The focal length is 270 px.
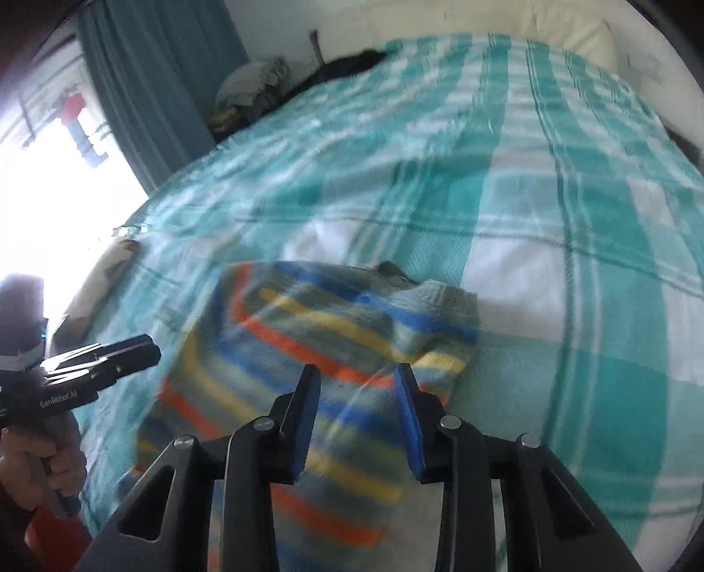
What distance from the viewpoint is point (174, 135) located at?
3.702ft

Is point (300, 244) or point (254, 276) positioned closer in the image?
point (254, 276)

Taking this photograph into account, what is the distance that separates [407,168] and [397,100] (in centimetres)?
53.6

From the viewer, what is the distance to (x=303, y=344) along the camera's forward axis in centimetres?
15.9

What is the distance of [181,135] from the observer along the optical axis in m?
1.163

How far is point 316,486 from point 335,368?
2.60 inches

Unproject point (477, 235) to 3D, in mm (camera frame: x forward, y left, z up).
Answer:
(177, -88, 47)

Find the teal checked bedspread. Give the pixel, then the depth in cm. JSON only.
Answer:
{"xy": [550, 177], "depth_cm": 18.6}

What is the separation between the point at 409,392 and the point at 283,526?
0.100 meters

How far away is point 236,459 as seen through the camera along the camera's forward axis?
0.188 feet

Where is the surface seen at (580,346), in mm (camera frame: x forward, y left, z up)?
(106, -120, -25)

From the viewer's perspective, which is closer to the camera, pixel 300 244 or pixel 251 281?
pixel 251 281

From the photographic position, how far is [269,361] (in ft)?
0.524

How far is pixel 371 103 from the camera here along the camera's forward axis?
24.40 inches

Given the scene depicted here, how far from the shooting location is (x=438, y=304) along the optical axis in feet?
0.475

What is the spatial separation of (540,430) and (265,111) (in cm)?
209.3

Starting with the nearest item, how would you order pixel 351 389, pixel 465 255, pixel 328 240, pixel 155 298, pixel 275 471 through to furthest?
pixel 275 471 → pixel 351 389 → pixel 465 255 → pixel 328 240 → pixel 155 298

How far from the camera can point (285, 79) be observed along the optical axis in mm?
1447
